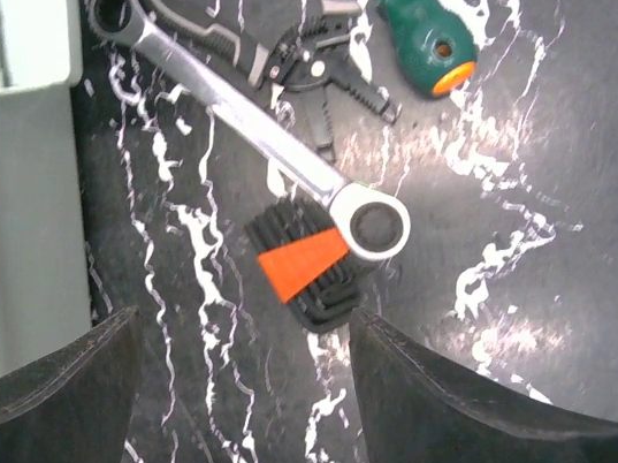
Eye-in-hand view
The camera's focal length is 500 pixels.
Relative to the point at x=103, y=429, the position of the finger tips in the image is higher.
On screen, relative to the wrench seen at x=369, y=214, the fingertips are lower.
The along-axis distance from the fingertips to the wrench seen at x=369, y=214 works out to 114 mm.
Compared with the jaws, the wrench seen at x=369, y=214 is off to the right.
